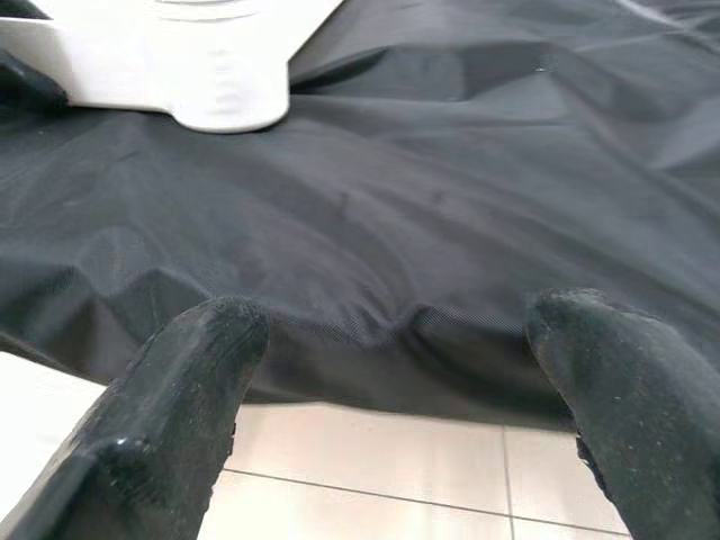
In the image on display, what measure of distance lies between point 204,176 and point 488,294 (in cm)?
11.9

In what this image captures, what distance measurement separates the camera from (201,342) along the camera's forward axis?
0.076m

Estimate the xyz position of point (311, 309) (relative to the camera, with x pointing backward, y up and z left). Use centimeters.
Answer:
(-13.0, -1.3, 1.4)

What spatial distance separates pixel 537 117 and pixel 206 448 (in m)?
0.205

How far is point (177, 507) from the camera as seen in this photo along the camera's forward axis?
0.065 m

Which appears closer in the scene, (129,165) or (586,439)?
(586,439)

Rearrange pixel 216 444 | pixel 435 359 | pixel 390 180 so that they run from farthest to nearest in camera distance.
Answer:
pixel 390 180 → pixel 435 359 → pixel 216 444

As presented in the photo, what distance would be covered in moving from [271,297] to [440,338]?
50 mm

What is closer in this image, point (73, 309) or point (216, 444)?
point (216, 444)

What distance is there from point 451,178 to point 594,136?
78 mm

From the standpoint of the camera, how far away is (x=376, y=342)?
124 millimetres

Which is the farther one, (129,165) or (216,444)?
(129,165)

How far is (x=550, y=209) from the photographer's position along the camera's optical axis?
16.1 cm

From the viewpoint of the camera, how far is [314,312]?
129 millimetres

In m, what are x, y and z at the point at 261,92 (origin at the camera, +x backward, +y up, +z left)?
(-0.199, 0.075, 0.043)

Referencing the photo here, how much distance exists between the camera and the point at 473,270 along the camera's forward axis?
0.140 metres

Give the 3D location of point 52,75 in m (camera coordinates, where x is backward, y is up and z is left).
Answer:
(-0.209, 0.087, 0.142)

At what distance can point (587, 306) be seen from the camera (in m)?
0.083

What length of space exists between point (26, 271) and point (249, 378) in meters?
0.094

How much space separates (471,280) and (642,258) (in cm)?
5.7

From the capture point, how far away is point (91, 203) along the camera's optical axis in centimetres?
16.3

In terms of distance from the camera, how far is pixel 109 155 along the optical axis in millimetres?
188

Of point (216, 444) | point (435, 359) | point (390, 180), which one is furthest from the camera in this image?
point (390, 180)
